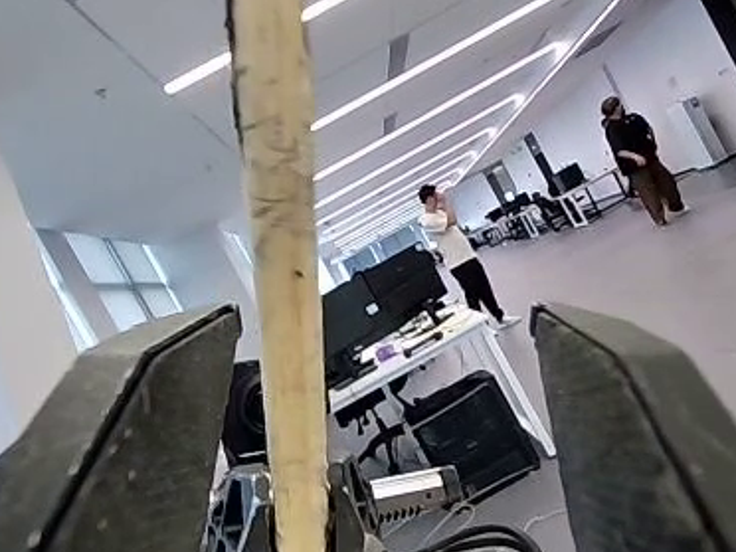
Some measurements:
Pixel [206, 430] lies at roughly 86 mm from the camera.
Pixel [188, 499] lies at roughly 82 mm from the camera.
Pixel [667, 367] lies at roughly 66 mm from the camera.
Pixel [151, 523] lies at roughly 71 mm from the camera.
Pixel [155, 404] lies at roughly 70 mm from the camera.
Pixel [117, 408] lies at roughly 64 mm from the camera.
